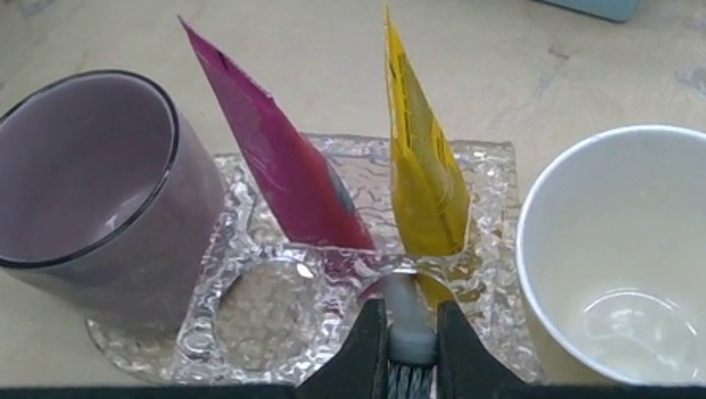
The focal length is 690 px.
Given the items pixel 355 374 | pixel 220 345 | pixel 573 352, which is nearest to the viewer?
pixel 355 374

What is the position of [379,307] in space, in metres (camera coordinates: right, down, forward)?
(0.006, 0.022, 0.145)

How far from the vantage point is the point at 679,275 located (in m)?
0.249

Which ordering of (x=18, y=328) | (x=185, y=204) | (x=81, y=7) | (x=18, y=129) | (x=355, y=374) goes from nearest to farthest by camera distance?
1. (x=355, y=374)
2. (x=185, y=204)
3. (x=18, y=129)
4. (x=18, y=328)
5. (x=81, y=7)

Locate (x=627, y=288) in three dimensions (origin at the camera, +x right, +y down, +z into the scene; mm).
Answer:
(111, 36, 272)

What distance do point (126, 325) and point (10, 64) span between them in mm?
234

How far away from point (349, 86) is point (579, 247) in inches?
6.99

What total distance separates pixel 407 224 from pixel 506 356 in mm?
50

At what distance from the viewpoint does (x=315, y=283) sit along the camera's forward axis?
0.757 ft

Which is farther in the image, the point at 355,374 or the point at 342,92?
the point at 342,92

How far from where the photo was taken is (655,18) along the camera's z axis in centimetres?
35.1

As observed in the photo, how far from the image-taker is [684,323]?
0.873ft

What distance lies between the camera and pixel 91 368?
0.334m

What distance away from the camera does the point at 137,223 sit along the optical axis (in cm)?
25.3

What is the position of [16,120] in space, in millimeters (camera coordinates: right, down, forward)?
(-136, -33, 295)

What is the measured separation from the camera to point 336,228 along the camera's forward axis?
234 millimetres

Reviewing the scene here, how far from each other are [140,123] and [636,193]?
21.0 centimetres

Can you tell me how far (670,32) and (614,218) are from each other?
164 mm

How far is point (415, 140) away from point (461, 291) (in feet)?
0.179

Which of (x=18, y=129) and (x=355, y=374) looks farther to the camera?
(x=18, y=129)

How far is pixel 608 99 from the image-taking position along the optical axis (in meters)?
0.334

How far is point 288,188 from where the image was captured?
22.2cm

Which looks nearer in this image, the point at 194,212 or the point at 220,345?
the point at 220,345
